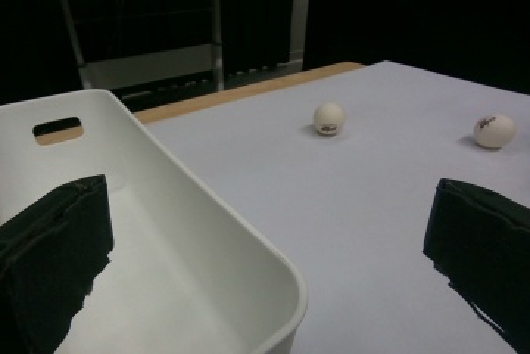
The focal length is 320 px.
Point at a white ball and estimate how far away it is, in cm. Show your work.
Position in the image: (495, 127)
Endpoints: (495, 115), (495, 148)
Size in the image = 148 - 115 = 33 px
Real size ≈ 3.7 cm
Distance = focal length · real size / size in the image = 320 · 3.7 / 33 = 35.9 cm
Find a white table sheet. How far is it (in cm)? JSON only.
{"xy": [333, 193], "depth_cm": 31.6}
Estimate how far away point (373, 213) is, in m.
0.29
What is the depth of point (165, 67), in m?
1.83
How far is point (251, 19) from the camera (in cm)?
244.7
